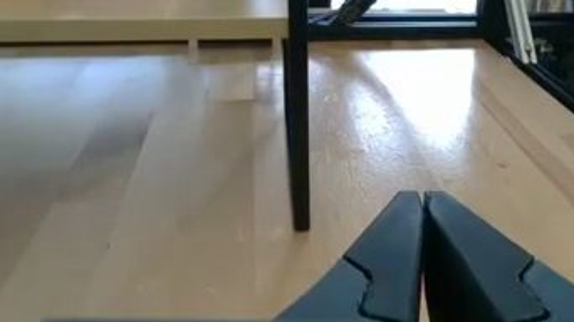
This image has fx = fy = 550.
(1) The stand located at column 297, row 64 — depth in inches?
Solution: Close to 12.7 inches.
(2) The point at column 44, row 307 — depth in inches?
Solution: Close to 13.0 inches.
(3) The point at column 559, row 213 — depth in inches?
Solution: Close to 15.2 inches.
